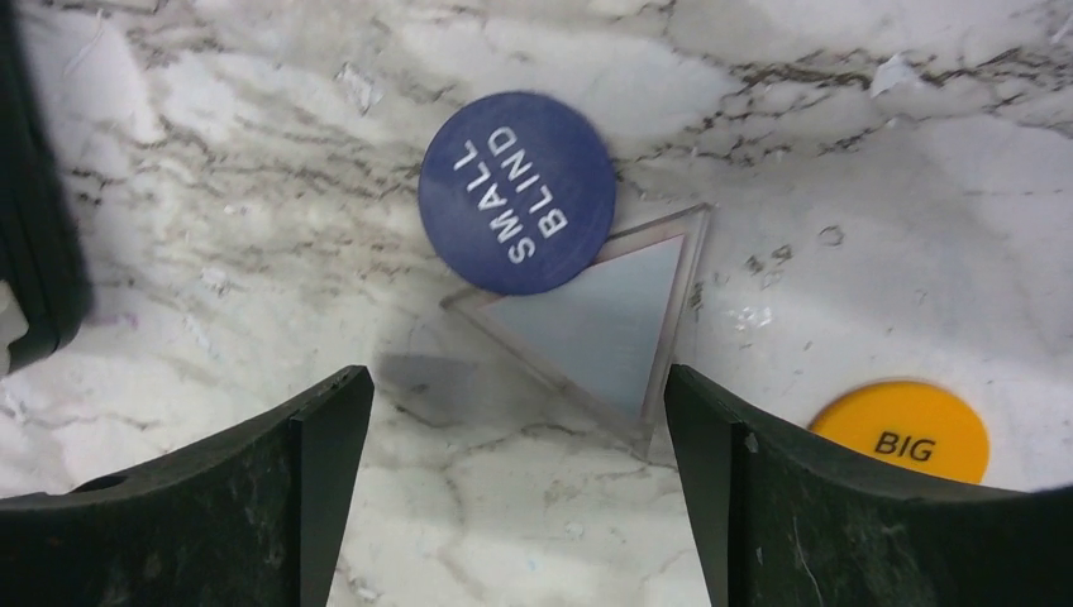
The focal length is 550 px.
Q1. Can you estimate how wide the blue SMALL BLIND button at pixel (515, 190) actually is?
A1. Somewhere near 4.8cm.

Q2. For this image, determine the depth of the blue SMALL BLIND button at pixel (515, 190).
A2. The camera is 13.1cm from the blue SMALL BLIND button at pixel (515, 190).

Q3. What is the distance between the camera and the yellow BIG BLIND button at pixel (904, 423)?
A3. It's 14.8cm away.

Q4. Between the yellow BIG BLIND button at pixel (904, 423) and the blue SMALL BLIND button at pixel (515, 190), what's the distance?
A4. Best guess: 12.2cm.

